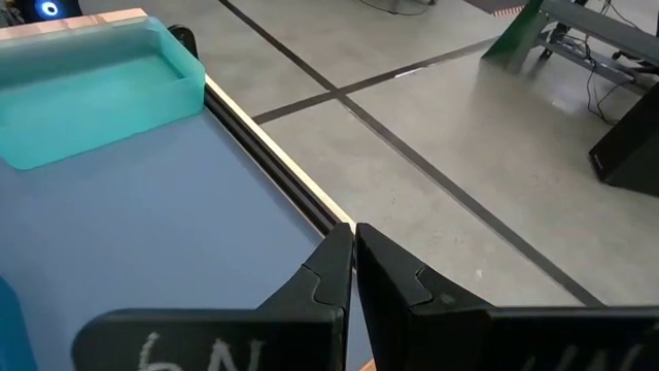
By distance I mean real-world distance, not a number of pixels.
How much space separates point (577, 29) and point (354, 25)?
5.051 feet

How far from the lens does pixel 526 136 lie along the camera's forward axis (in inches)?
80.57

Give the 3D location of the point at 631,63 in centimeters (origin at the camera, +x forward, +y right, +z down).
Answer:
(228.8, 210.2, -81.4)

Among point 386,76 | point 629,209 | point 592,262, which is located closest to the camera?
point 592,262

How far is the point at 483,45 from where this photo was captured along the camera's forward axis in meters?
2.812

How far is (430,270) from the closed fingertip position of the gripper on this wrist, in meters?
0.038

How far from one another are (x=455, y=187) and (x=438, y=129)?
44.4 centimetres

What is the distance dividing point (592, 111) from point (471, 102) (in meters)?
0.912

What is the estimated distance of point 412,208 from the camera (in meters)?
1.564

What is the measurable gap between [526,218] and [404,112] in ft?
2.914

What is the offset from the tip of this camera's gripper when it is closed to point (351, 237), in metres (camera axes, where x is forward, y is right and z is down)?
(-0.015, -0.004, -0.003)

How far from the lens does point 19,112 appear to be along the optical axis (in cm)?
45.1

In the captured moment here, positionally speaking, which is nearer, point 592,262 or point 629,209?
point 592,262

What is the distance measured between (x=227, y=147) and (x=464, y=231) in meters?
1.332

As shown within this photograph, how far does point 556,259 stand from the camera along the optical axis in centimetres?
147.9

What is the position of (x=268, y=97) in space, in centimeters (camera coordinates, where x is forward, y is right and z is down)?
(197.1, -34.5, -49.5)

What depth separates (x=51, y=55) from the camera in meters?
0.483

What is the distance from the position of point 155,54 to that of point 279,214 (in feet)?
1.264

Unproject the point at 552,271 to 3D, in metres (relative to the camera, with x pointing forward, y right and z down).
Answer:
(1.429, 0.970, 0.386)

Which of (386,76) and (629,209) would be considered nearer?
(629,209)

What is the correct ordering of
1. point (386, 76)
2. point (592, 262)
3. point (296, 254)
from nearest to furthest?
point (296, 254) → point (592, 262) → point (386, 76)

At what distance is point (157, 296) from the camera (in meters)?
0.320

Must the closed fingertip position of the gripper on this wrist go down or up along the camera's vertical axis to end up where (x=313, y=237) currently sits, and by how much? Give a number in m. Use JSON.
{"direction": "down", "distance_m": 0.045}

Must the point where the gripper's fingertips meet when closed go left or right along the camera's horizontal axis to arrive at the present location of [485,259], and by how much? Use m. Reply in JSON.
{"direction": "right", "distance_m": 0.670}

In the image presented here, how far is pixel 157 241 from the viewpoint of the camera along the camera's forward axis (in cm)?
35.7

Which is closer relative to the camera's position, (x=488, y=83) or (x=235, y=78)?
(x=235, y=78)

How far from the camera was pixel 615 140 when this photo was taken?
1.806m
